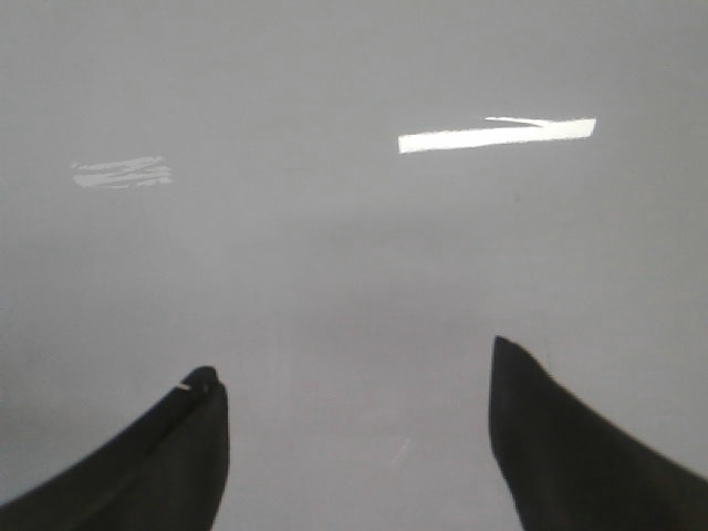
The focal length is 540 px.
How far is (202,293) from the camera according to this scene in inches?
16.56

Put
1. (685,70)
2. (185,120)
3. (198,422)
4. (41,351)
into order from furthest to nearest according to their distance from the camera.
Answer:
(41,351) → (185,120) → (685,70) → (198,422)

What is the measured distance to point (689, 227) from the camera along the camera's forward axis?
35.2cm

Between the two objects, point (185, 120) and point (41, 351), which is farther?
point (41, 351)

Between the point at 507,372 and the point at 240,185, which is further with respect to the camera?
the point at 240,185

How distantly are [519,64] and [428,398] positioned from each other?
23.8 cm

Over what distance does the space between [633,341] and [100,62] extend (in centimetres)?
43.0

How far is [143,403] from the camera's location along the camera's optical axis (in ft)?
1.448

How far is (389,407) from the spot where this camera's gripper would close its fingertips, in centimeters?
29.8

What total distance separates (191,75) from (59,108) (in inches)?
4.40

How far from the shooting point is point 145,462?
0.078 metres

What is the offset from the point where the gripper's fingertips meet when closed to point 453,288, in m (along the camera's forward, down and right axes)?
(0.267, -0.007, 0.069)

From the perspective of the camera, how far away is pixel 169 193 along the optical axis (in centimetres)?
41.7

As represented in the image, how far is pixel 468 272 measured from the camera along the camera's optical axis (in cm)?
38.1

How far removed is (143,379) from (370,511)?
206 mm

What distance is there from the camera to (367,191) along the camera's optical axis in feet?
1.273

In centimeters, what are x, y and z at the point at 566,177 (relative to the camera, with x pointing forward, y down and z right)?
(36.2, -5.0, 14.3)

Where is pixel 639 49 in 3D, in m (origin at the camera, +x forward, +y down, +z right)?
(0.347, -0.128, 0.183)

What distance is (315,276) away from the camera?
0.401 metres

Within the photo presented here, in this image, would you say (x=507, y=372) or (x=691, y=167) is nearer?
(x=507, y=372)

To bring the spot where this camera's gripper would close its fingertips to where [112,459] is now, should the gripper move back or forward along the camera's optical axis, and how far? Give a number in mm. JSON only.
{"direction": "back", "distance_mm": 38}

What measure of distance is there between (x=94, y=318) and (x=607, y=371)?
0.387 m

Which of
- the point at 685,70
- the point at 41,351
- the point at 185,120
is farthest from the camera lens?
the point at 41,351

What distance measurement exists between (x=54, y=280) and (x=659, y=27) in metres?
0.473

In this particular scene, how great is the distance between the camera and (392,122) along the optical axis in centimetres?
38.0

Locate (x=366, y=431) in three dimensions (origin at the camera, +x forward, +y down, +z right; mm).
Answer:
(410, 134, 12)

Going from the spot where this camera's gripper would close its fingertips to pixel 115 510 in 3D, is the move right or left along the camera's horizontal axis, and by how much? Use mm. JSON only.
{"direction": "left", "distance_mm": 32}
